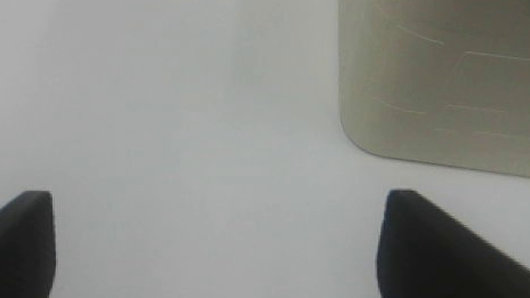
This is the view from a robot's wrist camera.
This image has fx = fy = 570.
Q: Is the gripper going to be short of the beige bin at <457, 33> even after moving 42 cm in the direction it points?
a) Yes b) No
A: b) No
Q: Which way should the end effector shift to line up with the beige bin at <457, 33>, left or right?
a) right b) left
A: a) right
